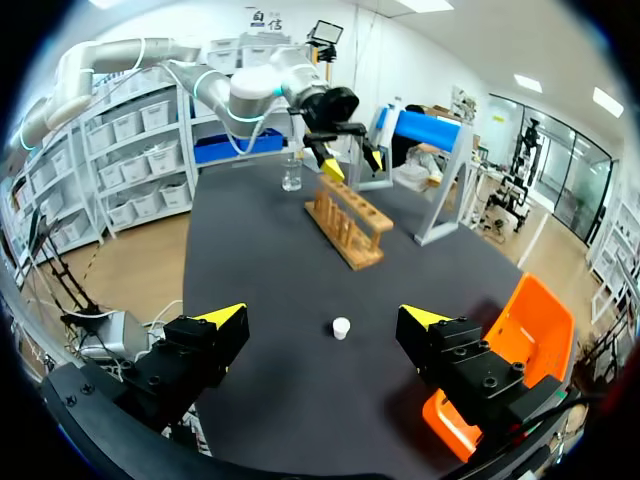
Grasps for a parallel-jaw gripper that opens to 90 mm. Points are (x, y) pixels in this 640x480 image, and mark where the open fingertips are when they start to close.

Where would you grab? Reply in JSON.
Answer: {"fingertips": [[324, 331], [355, 333]]}

